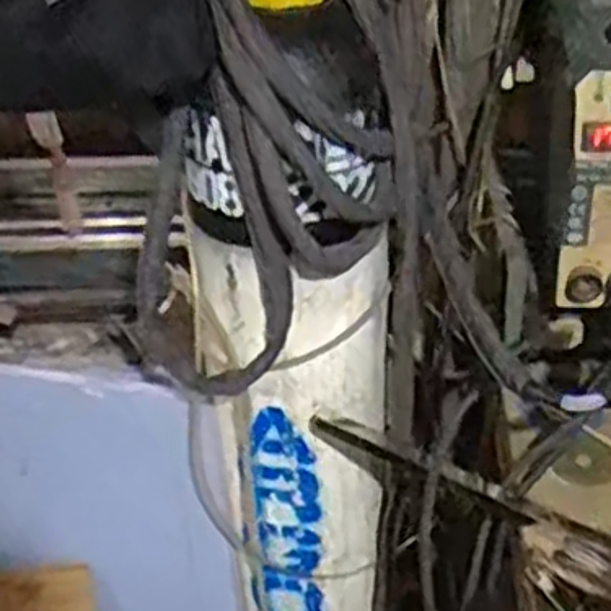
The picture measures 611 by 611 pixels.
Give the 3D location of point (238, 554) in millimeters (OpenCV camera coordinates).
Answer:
(-84, 314, 1281)

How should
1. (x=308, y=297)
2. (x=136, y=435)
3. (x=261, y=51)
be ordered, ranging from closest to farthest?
(x=261, y=51) < (x=308, y=297) < (x=136, y=435)

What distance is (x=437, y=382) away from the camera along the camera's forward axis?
137.6 cm

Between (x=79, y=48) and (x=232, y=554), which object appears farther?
(x=232, y=554)

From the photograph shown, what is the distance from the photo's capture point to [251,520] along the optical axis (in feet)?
4.057

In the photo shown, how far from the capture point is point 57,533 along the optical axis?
142.1cm

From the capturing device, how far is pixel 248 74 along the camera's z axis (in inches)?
37.48

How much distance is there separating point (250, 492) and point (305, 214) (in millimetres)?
372

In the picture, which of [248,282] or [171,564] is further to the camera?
[171,564]

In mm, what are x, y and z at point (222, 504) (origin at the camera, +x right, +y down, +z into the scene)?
(-102, 245, 1259)

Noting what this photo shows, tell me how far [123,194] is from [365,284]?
812 mm

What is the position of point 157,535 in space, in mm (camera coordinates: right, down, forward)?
(-196, 304, 1354)

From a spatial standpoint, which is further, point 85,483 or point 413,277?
point 85,483

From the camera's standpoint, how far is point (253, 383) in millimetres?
1121

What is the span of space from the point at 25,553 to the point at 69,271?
0.440 meters

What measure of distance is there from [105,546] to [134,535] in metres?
0.055

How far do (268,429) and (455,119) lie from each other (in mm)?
417

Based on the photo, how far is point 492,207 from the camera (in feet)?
3.777

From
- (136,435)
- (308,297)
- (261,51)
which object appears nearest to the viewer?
(261,51)

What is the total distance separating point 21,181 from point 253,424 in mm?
795

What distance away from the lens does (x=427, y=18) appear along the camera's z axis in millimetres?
1205

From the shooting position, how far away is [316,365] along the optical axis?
111.3 cm

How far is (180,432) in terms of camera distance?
1.248 metres
